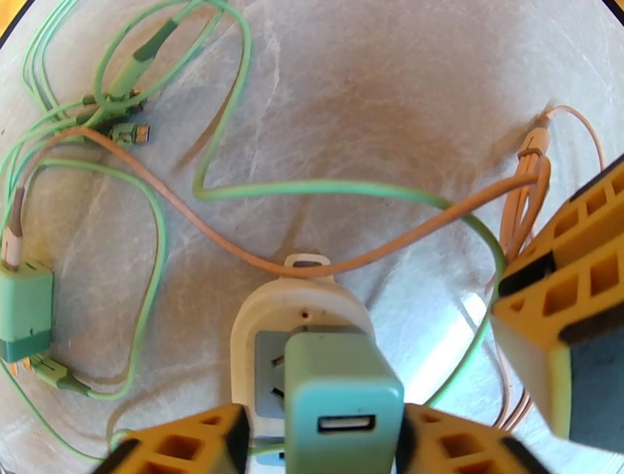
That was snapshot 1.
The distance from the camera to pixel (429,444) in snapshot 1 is 6.4 cm.
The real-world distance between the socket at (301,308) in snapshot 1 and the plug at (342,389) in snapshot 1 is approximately 4.3 cm.
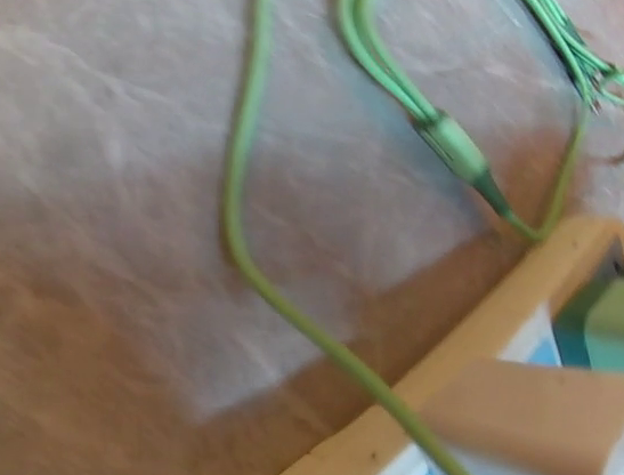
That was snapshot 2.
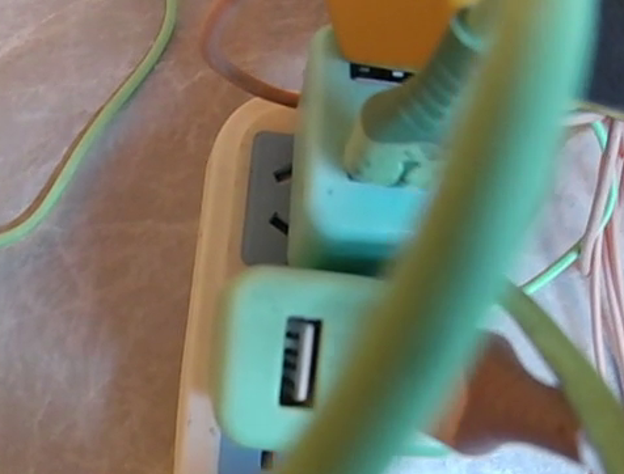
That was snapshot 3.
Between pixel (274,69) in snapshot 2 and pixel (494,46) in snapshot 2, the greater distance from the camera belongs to pixel (494,46) in snapshot 2.
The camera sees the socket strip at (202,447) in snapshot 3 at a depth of 11.5 cm.
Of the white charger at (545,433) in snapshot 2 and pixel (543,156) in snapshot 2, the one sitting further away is pixel (543,156) in snapshot 2.
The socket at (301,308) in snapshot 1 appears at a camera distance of 10.6 cm.
